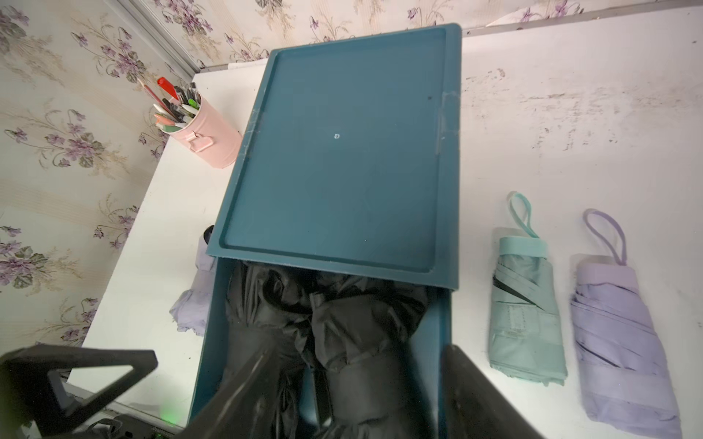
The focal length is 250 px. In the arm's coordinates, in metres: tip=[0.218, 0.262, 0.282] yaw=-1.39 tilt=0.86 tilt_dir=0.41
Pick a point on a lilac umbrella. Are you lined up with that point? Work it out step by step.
Lilac umbrella: pixel (191, 304)
Where the gripper would land, going straight down: (383, 344)
Gap right in the picture ≈ -0.313 m
Gap up in the picture ≈ 0.032 m
Picture right, in the arm's axes = (cos(yaw), sin(yaw)) = (cos(-1.39), sin(-1.39)) = (0.180, -0.984)
Picture up, in the arm's axes = (-sin(yaw), cos(yaw)) = (0.984, 0.180)
Move = gap right × picture right + gap up × picture up = -0.313 × (0.180, -0.984) + 0.032 × (0.984, 0.180) = (-0.025, 0.314) m
Target = tip + move = (0.218, 0.262) + (-0.025, 0.314) = (0.193, 0.576) m
Length of the move = √((-0.025)² + 0.314²) = 0.315 m
Lined up (within 0.02 m)? 0.315 ≥ 0.02, so no
